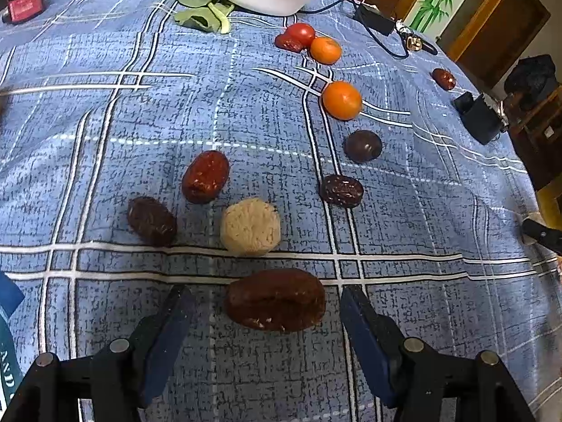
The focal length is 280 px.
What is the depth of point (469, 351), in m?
0.144
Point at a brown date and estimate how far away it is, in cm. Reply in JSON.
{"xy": [276, 299], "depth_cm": 11.6}
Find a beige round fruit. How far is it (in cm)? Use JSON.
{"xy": [251, 226], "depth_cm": 13.0}
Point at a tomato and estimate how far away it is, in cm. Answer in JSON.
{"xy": [301, 32], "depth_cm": 24.4}
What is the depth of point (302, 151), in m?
0.184
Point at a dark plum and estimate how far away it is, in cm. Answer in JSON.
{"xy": [363, 145], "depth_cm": 18.5}
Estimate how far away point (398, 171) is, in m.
0.205
